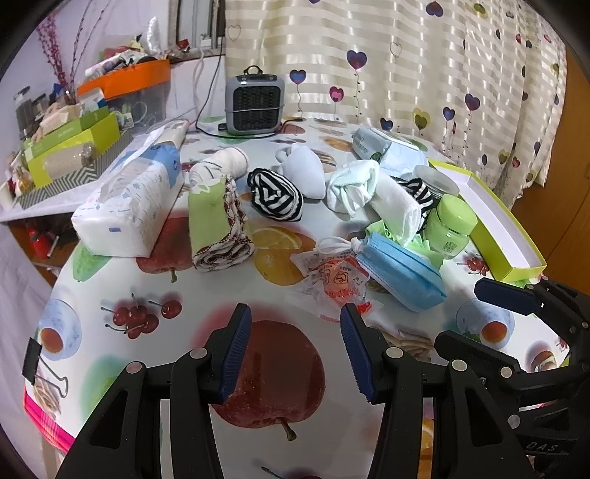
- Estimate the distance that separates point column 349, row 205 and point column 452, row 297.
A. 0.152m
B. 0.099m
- A
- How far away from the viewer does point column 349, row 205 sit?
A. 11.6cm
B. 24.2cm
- B
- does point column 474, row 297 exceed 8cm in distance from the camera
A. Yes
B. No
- A
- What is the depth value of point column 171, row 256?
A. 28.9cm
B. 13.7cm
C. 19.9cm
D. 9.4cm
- C
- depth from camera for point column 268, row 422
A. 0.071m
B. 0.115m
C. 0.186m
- B
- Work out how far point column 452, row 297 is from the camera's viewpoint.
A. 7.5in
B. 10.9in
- A
